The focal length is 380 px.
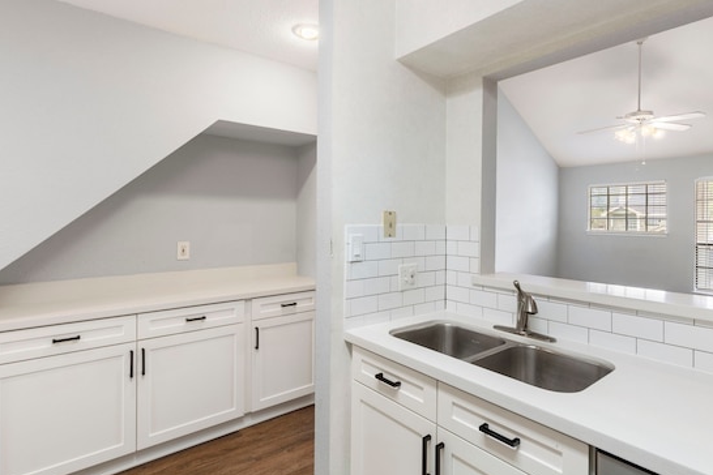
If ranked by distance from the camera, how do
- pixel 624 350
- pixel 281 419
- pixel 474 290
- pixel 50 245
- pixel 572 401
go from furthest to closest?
pixel 281 419 > pixel 50 245 > pixel 474 290 > pixel 624 350 > pixel 572 401

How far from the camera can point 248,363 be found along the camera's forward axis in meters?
2.40

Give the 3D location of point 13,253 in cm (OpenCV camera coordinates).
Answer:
(-153, 7, 174)

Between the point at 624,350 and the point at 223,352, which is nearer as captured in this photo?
the point at 624,350

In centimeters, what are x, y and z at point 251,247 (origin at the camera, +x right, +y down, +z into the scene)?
(-79, 7, 290)

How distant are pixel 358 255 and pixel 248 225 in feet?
5.01

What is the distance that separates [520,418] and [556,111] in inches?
217

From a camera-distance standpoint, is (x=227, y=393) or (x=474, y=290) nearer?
(x=474, y=290)

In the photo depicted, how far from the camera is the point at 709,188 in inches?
227

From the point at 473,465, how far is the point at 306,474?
4.01 ft

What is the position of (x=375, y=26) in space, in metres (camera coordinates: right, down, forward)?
(0.08, -0.91, 1.62)

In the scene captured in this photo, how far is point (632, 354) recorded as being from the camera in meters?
1.31

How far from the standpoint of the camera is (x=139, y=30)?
201 cm

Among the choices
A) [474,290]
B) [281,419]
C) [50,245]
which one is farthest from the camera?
[281,419]

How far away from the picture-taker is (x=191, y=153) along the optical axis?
8.55 feet

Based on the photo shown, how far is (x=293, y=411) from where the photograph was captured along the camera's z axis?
2.67m

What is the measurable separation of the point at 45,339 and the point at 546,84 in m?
5.48

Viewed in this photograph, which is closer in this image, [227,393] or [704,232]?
[227,393]

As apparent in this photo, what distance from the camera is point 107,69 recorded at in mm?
1936

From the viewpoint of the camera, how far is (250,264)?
2888mm

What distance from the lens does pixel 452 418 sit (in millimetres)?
1180

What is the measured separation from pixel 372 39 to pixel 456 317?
4.33 ft

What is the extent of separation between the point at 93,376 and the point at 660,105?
20.6 ft
